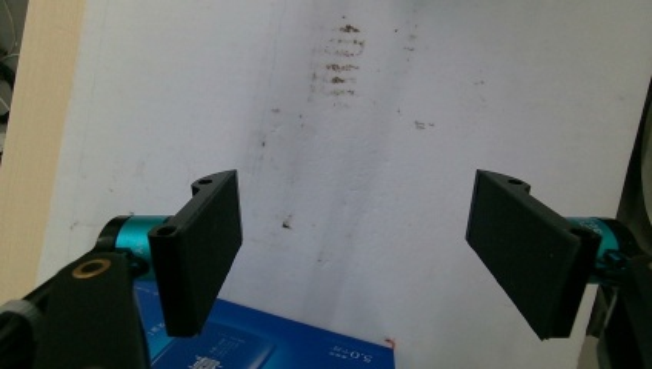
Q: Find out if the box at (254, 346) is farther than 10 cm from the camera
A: yes
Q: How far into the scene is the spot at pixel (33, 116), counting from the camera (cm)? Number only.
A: 35.5
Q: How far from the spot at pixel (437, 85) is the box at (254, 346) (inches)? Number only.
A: 10.1
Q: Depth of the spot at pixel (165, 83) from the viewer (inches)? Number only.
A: 12.3
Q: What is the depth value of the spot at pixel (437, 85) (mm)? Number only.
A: 277
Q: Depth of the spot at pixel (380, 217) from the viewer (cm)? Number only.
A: 28.4
